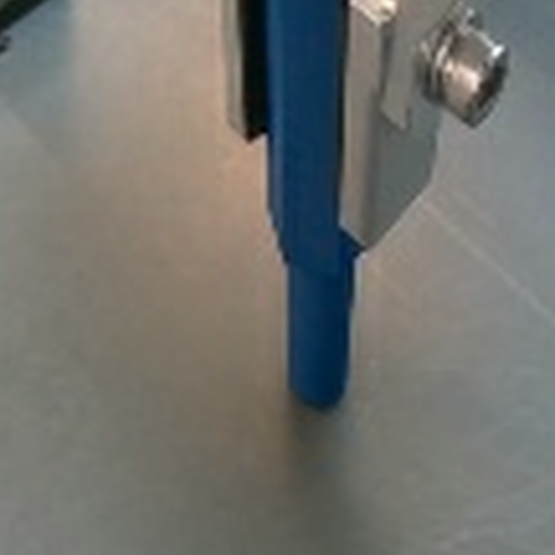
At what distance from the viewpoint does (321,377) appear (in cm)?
19.0

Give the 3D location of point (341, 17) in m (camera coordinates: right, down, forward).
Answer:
(0.010, -0.030, 0.125)

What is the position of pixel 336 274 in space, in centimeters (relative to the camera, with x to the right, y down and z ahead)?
(1.2, 0.0, 16.8)

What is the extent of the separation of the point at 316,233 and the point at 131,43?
0.126 m

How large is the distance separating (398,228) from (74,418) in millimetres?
95

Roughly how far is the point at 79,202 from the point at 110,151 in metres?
0.017

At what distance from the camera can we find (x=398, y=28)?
0.118 metres

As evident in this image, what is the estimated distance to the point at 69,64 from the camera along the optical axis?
0.844ft

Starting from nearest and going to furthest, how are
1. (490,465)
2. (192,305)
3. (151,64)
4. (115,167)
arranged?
(490,465), (192,305), (115,167), (151,64)

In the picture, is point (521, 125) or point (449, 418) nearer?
point (449, 418)

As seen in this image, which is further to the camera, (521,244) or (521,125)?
(521,125)

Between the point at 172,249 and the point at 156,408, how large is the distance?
0.038m

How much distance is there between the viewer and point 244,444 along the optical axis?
19.3cm

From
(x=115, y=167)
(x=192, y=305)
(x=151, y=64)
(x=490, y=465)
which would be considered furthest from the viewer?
(x=151, y=64)

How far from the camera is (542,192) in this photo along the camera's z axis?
8.98 inches

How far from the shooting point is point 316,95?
5.43 inches

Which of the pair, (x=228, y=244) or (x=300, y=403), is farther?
(x=228, y=244)

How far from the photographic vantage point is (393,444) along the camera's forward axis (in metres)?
0.192

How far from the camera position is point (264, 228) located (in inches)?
8.83

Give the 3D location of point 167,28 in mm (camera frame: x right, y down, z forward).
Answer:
(-36, -61, 264)

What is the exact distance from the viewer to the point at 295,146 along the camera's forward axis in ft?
0.482

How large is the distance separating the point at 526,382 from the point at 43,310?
12.6 centimetres
